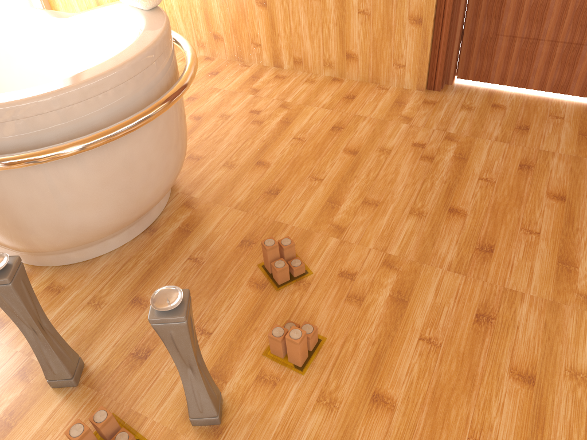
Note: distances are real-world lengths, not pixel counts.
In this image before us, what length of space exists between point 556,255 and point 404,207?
1.77 ft

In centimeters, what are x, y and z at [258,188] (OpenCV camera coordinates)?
(-14, -13, 208)

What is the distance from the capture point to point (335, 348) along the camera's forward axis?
149 centimetres

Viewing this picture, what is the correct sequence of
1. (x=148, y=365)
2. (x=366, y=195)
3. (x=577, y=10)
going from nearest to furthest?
(x=148, y=365) < (x=366, y=195) < (x=577, y=10)

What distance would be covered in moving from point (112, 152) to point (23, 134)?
0.24 m

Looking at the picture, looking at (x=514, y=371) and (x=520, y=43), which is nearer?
(x=514, y=371)

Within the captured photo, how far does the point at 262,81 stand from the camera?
2.80 meters

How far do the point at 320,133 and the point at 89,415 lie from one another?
4.97 ft

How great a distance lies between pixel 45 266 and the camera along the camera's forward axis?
182cm

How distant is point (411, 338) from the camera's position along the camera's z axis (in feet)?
4.91

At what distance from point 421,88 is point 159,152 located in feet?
4.93

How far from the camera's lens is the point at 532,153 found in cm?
214

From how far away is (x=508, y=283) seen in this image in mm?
1628

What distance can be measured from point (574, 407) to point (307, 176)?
4.07 ft

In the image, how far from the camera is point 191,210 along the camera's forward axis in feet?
6.58

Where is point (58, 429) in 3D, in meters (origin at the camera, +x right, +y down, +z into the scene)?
(-0.63, 0.56, 1.36)

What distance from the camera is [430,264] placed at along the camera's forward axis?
1709 millimetres

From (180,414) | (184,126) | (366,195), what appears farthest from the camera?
(366,195)

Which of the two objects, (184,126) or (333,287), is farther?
(184,126)

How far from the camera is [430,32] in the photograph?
239cm

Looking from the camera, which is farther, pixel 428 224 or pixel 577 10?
pixel 577 10

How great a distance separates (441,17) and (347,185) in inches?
38.2

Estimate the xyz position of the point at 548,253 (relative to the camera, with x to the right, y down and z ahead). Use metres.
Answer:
(0.86, 0.11, 1.71)
